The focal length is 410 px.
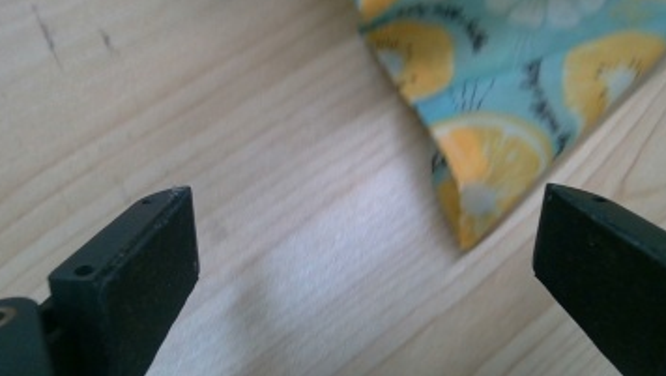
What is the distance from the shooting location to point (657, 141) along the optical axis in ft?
0.467

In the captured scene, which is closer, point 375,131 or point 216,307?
point 216,307

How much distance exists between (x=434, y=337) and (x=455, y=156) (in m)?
0.056

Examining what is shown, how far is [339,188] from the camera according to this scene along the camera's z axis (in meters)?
0.139

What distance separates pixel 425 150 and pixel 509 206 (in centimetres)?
3.3

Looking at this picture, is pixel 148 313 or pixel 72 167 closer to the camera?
pixel 148 313

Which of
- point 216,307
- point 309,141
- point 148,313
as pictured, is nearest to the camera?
point 148,313

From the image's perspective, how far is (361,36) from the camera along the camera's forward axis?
6.43 inches

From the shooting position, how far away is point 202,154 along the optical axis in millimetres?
145

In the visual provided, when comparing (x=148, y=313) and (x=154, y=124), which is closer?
(x=148, y=313)

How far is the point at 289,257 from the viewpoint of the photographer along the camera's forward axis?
130 mm

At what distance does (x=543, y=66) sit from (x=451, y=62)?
0.032m

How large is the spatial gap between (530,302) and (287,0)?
14.7 centimetres

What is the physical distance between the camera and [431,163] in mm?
141

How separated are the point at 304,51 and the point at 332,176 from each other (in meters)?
0.056

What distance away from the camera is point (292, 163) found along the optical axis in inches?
5.62

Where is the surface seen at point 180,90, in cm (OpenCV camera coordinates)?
(-5.9, -3.8, 15.6)

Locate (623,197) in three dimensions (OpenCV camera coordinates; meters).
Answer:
(0.096, 0.003, 0.135)

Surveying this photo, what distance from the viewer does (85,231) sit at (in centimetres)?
13.6

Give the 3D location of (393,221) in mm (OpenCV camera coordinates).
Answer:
(20, 11, 134)

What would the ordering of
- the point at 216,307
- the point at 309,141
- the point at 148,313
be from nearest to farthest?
the point at 148,313
the point at 216,307
the point at 309,141

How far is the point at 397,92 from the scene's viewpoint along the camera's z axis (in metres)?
0.153

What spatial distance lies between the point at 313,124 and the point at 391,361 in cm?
8.3
